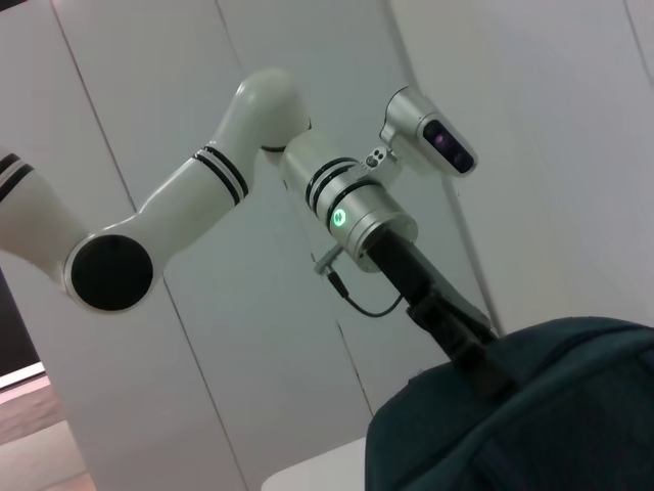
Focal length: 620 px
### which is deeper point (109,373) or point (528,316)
Point (109,373) is more distant.

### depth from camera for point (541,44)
Estimated at 0.87 metres.

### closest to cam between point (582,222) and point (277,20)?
Point (582,222), by the look of it.

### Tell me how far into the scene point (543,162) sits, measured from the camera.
I'd estimate 0.97 metres.

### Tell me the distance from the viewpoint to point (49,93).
I'd estimate 1.41 metres.

